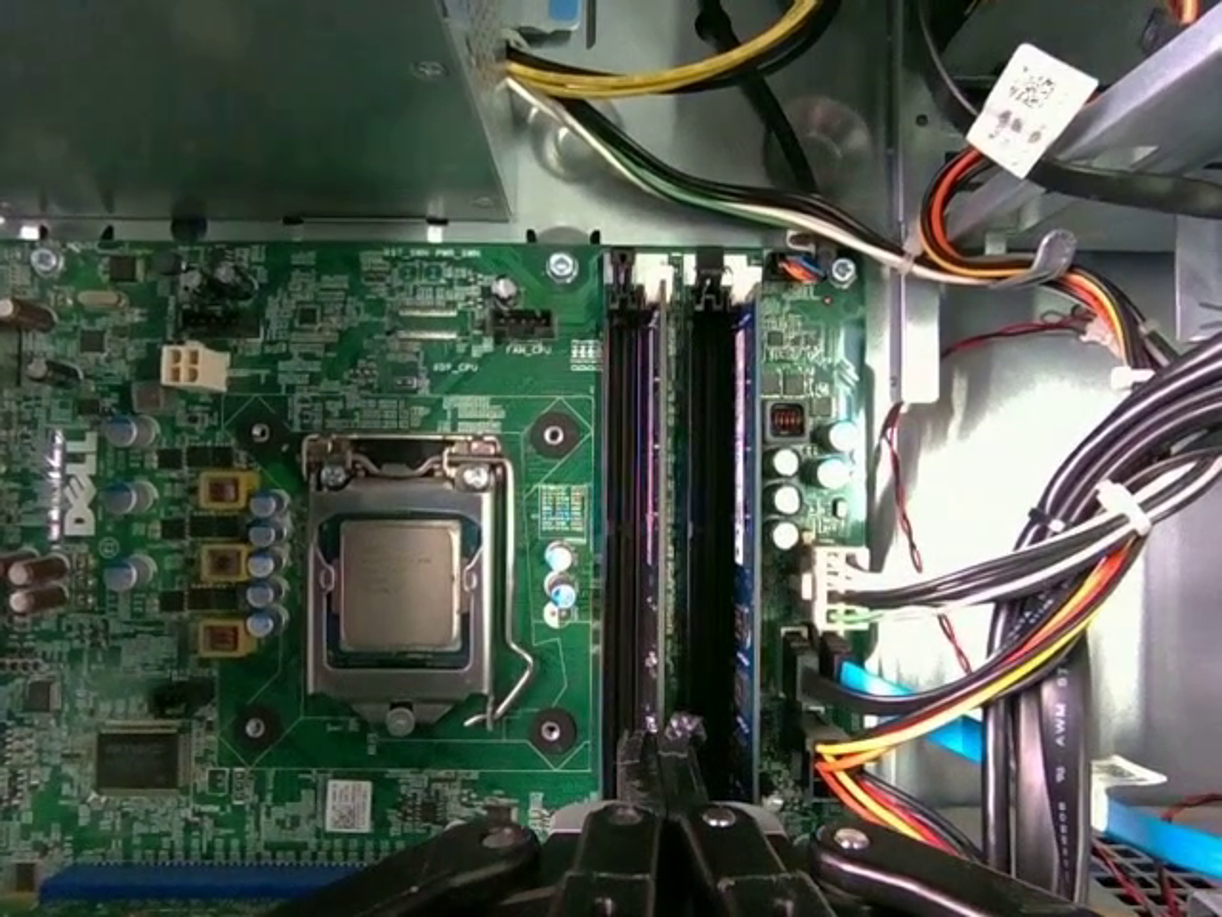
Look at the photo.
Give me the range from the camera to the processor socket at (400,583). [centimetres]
18.7 centimetres, roughly.

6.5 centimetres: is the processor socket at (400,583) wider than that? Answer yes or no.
no

